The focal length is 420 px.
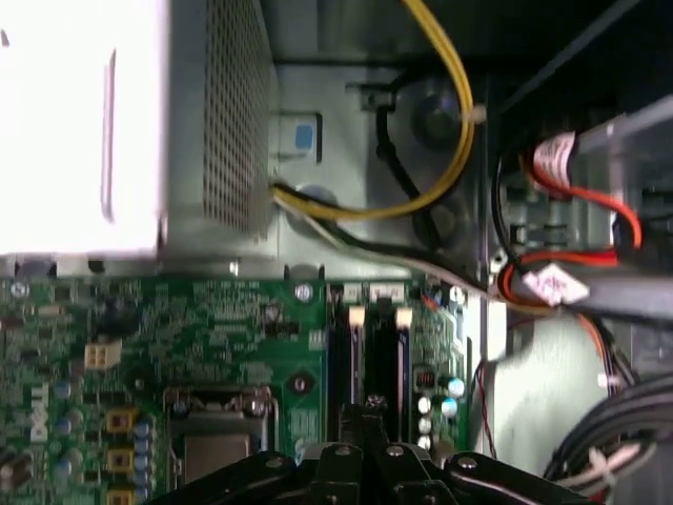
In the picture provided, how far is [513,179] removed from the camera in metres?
0.201

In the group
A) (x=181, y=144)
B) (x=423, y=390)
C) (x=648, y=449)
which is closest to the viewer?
(x=181, y=144)

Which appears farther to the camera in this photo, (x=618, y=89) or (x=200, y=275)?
(x=200, y=275)

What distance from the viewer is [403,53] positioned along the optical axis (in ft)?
0.643

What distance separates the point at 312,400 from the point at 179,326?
0.072 metres

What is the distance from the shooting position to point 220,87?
8.9 cm

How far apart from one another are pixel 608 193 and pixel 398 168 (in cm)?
11.0

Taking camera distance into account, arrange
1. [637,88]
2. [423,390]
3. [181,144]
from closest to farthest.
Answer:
[181,144]
[637,88]
[423,390]

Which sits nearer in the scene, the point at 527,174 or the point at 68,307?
the point at 527,174

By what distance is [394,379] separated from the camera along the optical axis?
190 millimetres

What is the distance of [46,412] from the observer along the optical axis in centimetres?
19.3

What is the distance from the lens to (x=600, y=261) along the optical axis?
134 mm

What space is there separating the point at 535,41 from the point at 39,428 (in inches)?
11.20

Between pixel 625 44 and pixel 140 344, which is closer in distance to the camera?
pixel 625 44

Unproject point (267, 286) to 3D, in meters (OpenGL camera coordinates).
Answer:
(-0.032, -0.013, -0.198)

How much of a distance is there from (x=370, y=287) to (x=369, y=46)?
0.112 metres

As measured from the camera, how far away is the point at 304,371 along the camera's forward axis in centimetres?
19.8

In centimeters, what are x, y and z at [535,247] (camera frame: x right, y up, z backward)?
(10.0, 0.5, -20.7)

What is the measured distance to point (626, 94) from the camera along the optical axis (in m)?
0.122

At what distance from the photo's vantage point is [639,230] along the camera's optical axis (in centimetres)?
12.7

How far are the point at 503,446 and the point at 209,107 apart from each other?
21.5 cm

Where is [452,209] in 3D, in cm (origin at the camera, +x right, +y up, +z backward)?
(6.0, 2.5, -21.2)

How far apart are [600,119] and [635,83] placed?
0.015 meters
